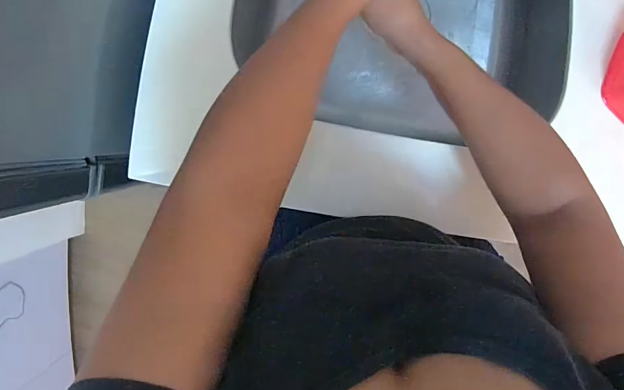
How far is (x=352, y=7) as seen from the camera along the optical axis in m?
0.314

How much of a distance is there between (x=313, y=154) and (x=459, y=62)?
178 millimetres

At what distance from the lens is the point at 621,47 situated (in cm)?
36.7

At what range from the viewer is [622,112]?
0.376 metres

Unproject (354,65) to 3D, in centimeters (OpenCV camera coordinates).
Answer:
(6.6, -19.9, 61.6)

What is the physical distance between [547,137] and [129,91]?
422 millimetres

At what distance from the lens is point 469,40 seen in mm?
583

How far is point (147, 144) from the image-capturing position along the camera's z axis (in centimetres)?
42.8

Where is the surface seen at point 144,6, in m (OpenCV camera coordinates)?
(-0.189, -0.210, 0.405)

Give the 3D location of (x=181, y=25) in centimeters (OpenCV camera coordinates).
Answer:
(-14.1, -18.3, 40.7)

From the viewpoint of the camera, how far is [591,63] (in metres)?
0.377

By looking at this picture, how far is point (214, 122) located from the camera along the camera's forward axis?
281 millimetres

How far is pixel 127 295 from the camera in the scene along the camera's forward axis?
21.3 cm

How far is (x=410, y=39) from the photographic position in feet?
1.132
